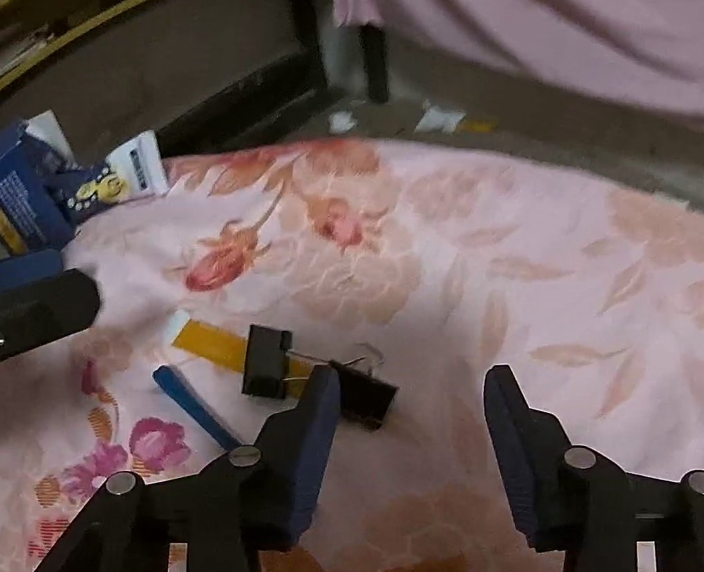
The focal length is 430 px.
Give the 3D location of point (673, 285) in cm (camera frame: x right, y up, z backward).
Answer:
(12.8, -0.1, -13.5)

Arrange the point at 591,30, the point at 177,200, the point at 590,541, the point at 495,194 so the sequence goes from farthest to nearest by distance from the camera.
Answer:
the point at 591,30 → the point at 177,200 → the point at 495,194 → the point at 590,541

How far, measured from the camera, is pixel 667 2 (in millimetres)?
478

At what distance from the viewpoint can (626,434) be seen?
0.11 m

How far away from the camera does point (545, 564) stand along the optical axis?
9.2cm

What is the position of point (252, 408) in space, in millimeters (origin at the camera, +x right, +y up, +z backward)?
(-35, -42, -142)

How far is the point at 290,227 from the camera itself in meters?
0.20

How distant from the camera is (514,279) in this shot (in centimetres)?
16.1

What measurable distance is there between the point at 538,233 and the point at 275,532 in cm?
15.3

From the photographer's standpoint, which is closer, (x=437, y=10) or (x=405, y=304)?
(x=405, y=304)

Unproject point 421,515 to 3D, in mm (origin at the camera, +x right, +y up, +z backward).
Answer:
(18, -68, -111)

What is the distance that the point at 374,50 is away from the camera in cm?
112.7

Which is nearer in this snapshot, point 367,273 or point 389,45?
point 367,273

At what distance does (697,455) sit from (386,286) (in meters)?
0.14

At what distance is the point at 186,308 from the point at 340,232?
7.8 centimetres

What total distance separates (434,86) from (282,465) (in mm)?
1222

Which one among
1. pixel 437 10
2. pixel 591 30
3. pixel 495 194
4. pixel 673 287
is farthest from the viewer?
pixel 437 10

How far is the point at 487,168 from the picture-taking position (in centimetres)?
19.8

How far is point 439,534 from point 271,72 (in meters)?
1.38

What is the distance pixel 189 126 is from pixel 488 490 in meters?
1.23

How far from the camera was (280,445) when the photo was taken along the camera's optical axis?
0.276ft

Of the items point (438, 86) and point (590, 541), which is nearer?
point (590, 541)

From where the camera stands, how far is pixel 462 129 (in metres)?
1.07
